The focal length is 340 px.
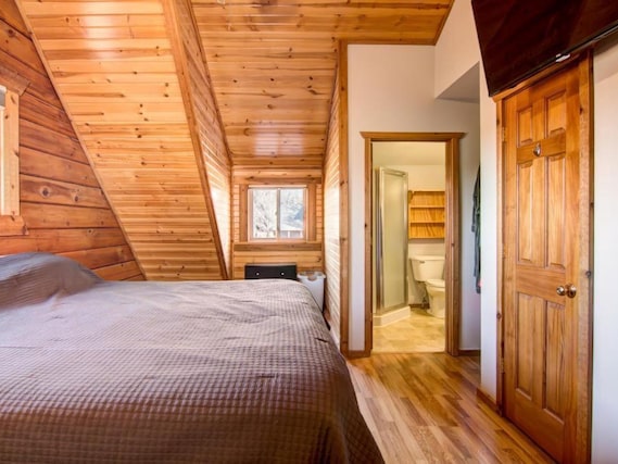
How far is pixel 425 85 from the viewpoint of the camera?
3.04 m

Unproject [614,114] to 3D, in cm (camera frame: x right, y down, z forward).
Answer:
(126, -49, 145)

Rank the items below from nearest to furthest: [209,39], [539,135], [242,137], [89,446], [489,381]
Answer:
[89,446] → [539,135] → [489,381] → [209,39] → [242,137]

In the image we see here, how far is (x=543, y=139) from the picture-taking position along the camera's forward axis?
71.4 inches

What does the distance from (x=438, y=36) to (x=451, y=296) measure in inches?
89.6

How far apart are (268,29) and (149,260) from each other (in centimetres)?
268

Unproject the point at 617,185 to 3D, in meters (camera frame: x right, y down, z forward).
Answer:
(1.26, -0.19, 1.44)

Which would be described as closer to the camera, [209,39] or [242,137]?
[209,39]

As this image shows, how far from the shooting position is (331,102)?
3.45 m

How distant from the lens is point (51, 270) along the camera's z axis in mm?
1917

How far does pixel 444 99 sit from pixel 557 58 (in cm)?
162

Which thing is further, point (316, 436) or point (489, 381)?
point (489, 381)

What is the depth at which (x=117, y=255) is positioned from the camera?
11.1 ft

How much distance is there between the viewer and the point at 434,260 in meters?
4.49

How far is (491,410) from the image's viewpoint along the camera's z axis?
2.19 m

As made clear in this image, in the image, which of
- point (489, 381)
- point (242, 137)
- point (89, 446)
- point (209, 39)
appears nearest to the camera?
point (89, 446)

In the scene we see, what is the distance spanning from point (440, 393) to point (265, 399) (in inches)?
77.8

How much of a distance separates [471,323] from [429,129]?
1.78 metres

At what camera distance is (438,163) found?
185 inches

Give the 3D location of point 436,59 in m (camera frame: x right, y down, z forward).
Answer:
(1.12, -1.53, 3.04)

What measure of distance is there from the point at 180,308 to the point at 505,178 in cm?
202

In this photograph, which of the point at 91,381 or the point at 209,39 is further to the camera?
the point at 209,39

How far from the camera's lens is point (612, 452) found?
144 centimetres
